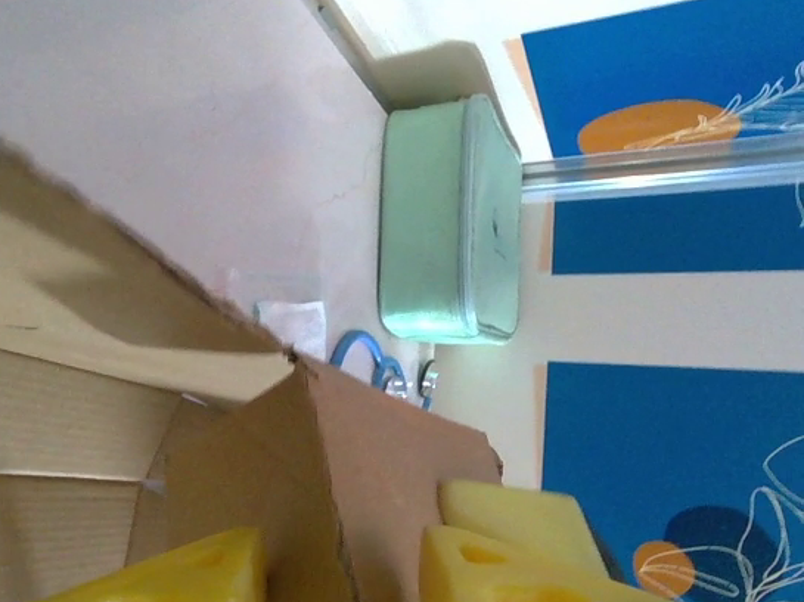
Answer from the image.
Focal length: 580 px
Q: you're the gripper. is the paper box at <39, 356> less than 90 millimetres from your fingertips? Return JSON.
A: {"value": false}
